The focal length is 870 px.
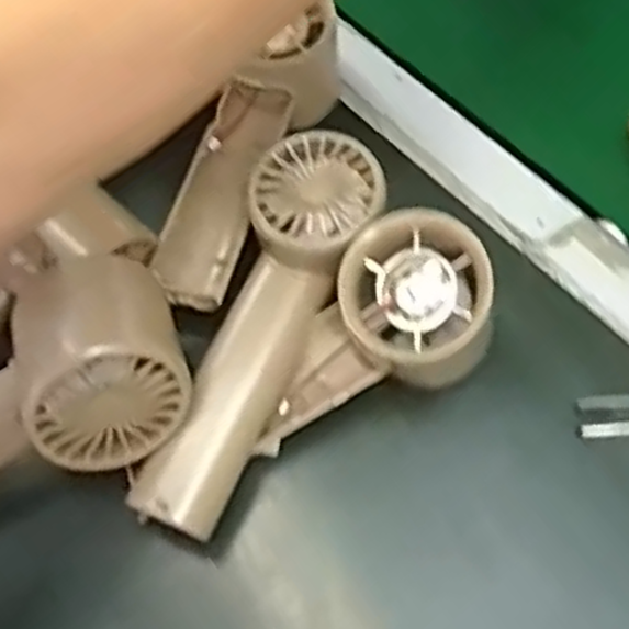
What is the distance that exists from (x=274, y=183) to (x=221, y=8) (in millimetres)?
102

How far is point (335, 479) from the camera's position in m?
0.37

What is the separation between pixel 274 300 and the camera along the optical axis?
35.3 cm

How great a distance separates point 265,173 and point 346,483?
129 millimetres

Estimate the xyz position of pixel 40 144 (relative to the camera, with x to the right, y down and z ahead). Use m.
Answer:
(-0.072, -0.046, 0.235)

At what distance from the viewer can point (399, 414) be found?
36.8 centimetres

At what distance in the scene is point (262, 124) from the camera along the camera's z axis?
1.294 ft

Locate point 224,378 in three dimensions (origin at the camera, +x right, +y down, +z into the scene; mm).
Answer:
(-33, 22, 343)

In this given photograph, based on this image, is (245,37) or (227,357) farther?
(227,357)

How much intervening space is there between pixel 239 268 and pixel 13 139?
0.14 metres

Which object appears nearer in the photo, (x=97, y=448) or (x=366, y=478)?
(x=97, y=448)

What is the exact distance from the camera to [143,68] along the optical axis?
0.25m

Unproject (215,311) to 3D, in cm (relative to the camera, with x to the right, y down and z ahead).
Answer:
(-3.9, -0.3, 35.9)

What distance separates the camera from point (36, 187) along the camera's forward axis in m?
0.24

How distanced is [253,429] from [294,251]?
0.223ft

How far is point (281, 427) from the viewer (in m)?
0.34

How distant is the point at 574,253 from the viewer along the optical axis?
38.7 centimetres

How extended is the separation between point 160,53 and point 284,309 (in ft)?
0.43

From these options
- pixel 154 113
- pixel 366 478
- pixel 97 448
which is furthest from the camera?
pixel 366 478

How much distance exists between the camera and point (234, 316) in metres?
0.35

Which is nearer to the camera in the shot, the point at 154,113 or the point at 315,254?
the point at 154,113

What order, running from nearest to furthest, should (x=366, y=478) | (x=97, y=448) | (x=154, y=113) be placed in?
(x=154, y=113)
(x=97, y=448)
(x=366, y=478)

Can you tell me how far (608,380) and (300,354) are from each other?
130 mm
